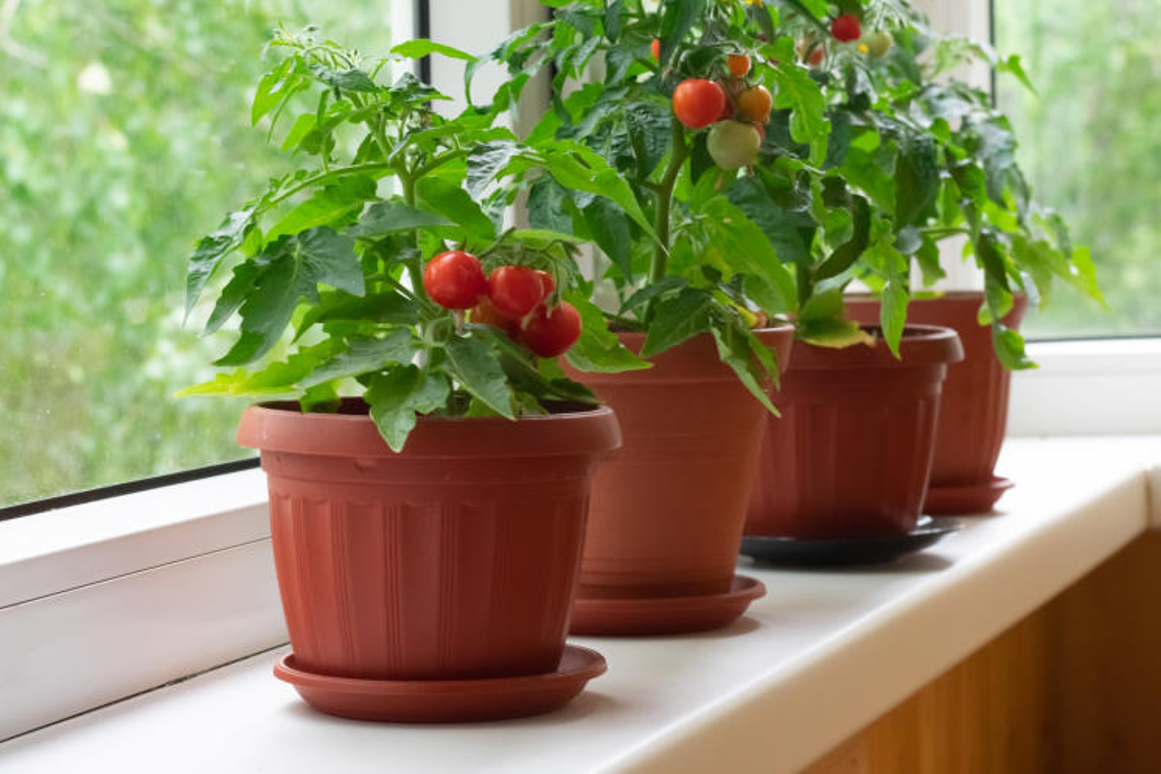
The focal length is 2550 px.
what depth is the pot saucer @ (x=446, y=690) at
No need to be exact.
1.2 meters

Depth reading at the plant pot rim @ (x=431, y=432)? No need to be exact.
1.2 meters

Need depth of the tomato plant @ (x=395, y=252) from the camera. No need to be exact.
1.3 meters

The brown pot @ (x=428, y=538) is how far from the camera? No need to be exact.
1.2 meters

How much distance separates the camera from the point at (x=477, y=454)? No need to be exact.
1.2 meters

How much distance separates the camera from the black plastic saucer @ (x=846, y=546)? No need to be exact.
1.6 meters

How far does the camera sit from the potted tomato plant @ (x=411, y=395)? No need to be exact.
1.2 meters

